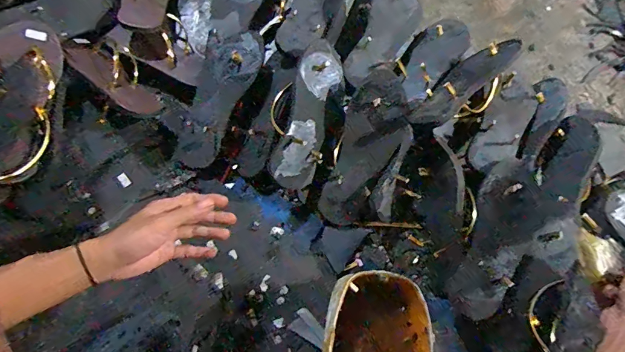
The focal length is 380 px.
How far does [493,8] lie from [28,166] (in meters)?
0.872

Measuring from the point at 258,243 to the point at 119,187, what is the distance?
0.807ft

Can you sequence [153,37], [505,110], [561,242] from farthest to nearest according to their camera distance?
1. [153,37]
2. [505,110]
3. [561,242]

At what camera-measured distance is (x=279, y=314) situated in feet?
1.908

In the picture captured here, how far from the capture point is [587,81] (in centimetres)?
73.0

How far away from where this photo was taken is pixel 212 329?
565mm

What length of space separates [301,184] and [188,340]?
282 mm

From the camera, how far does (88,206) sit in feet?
1.971

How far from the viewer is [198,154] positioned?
65.6 cm

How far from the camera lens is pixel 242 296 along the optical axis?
583 mm

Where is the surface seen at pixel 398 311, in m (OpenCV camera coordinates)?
(0.121, 0.189, 0.532)

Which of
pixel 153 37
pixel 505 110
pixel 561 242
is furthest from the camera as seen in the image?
pixel 153 37

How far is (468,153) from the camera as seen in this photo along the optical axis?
59.8cm

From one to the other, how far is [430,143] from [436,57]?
15.9 cm

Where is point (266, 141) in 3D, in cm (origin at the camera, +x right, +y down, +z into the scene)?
(-7.9, -5.8, 64.1)

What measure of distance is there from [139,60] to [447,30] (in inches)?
21.89

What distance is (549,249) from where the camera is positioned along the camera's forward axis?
0.553 m

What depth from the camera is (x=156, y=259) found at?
1.452 ft

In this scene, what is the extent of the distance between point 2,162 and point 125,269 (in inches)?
9.05

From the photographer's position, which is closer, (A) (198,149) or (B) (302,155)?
(B) (302,155)

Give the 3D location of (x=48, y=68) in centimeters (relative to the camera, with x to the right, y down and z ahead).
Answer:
(-38.9, -15.9, 55.9)

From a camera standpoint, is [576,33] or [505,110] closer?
[505,110]

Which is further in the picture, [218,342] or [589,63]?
[589,63]
